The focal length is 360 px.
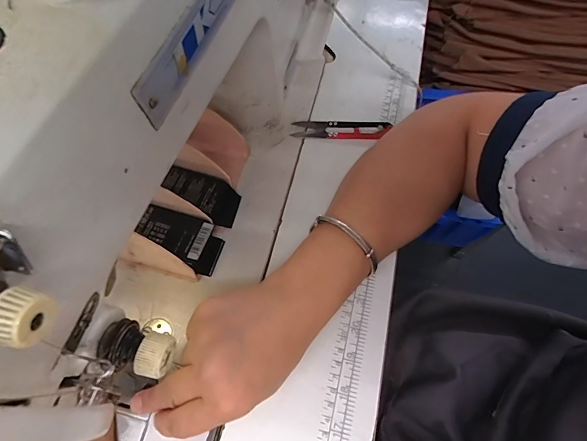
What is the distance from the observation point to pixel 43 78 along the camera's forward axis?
0.389ft

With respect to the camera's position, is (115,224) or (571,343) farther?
(571,343)

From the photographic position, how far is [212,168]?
0.324 metres

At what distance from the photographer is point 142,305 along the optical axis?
305 millimetres

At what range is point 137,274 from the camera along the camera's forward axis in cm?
31.4

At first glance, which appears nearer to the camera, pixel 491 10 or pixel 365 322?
pixel 365 322

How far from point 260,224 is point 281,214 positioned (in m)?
0.023

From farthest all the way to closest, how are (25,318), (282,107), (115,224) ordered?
(282,107)
(115,224)
(25,318)

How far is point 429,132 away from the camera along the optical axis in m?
0.298

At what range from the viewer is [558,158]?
243 mm

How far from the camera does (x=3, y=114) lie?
4.37 inches

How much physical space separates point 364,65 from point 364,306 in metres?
0.279

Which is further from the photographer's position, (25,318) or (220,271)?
(220,271)

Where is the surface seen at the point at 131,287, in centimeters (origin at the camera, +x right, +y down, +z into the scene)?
(-14.1, 5.8, 31.1)

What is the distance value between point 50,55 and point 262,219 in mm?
230

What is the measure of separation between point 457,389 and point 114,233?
0.400 metres

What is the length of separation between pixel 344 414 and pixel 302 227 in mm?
157

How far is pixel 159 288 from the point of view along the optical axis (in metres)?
0.310

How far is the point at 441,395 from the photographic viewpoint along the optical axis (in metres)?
0.393

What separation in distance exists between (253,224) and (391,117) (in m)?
0.195

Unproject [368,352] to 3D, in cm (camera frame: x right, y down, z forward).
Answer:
(6.1, 10.7, 29.0)

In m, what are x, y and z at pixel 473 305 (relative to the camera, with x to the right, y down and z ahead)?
(0.225, 0.107, 0.446)

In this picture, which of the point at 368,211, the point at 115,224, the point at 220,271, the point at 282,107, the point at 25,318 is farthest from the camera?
the point at 282,107
